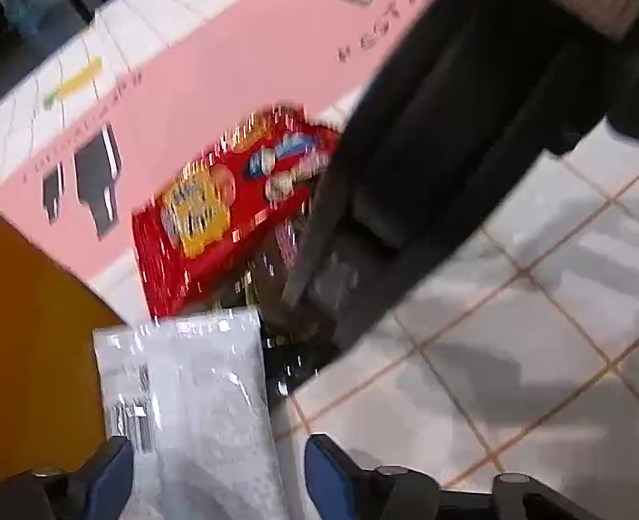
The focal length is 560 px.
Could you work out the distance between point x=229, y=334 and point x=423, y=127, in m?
0.137 metres

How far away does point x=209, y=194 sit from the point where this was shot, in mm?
265 millimetres

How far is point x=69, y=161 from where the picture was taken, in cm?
45.5 centimetres

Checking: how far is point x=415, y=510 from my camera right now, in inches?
3.4 inches

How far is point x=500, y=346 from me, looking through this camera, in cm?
17.8 centimetres

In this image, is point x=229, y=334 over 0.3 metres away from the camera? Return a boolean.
false

